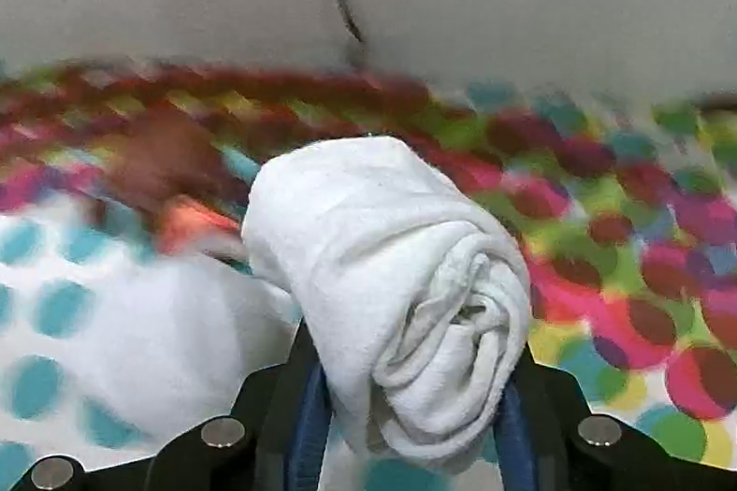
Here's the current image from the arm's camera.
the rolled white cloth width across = 39 mm
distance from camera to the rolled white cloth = 92 mm
